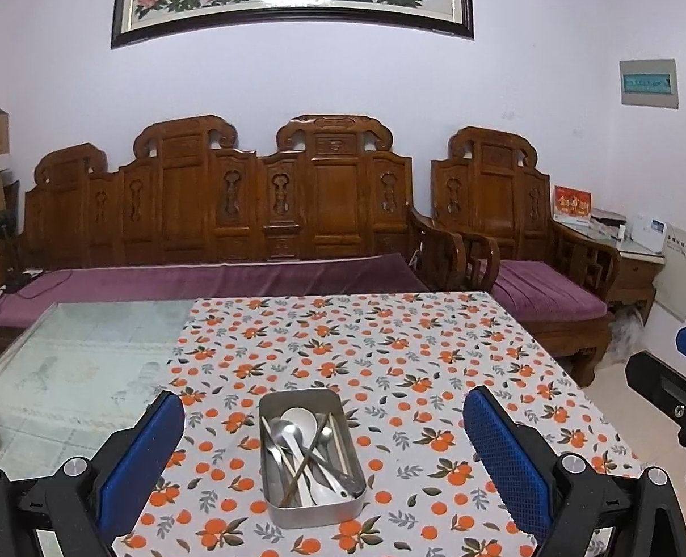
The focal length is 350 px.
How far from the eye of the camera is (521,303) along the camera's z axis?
3.680ft

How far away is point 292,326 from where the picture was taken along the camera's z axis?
79.6cm

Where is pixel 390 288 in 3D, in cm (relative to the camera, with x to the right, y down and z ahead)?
(17.2, 3.6, 126.9)

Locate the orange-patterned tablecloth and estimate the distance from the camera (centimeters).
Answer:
(381, 362), 67.4 centimeters

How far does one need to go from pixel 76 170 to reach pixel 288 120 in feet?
3.74

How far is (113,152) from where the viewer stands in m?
1.40

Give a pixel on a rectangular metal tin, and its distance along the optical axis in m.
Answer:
(311, 461), 0.426 m

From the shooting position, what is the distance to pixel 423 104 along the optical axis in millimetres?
1490

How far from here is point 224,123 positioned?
4.630 ft

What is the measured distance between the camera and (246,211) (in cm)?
150.1

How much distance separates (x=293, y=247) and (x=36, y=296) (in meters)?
1.23

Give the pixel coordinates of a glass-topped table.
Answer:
(69,362)

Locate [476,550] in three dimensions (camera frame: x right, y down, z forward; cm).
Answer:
(16.9, 32.4, 30.3)

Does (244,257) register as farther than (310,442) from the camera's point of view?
Yes

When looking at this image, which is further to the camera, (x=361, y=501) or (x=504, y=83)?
(x=504, y=83)

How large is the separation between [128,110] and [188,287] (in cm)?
99.4

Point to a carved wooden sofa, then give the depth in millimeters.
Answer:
(223, 224), 1496 millimeters

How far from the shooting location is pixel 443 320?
2.753ft

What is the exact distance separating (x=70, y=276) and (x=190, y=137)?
89.3cm

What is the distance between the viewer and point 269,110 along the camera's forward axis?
1.44 m

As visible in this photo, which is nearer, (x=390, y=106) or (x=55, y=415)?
(x=55, y=415)
